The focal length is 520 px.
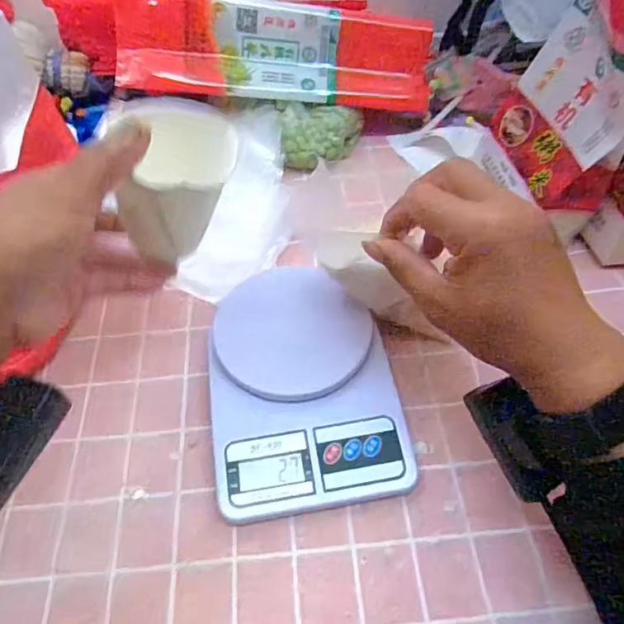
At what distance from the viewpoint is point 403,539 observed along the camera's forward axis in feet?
1.131

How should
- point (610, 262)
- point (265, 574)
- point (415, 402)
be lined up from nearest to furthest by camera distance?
point (265, 574), point (415, 402), point (610, 262)

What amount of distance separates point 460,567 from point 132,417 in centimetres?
26.0

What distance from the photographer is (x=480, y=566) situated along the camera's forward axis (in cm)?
33.3

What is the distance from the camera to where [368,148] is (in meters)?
0.588

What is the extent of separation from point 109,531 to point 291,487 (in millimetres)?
128

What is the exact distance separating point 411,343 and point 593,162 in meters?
0.204

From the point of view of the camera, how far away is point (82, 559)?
1.125ft

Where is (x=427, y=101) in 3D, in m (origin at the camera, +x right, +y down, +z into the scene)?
(0.130, -0.235, 0.578)

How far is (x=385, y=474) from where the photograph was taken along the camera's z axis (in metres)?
0.355

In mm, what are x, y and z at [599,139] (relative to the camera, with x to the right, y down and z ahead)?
(228, -136, 409)

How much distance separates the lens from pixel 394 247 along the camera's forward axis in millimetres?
302

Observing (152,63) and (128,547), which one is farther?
(152,63)

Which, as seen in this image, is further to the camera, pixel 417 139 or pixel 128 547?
pixel 417 139

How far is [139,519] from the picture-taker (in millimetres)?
354

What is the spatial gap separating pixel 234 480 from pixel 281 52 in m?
0.439

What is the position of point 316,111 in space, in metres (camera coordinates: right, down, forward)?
(0.005, -0.219, 0.562)

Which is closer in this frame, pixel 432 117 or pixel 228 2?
pixel 228 2

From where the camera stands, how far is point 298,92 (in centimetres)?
55.7

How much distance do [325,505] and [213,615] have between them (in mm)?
96

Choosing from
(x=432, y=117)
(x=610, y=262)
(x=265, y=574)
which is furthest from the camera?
(x=432, y=117)

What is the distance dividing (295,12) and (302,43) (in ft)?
0.097

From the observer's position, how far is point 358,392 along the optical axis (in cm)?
38.6
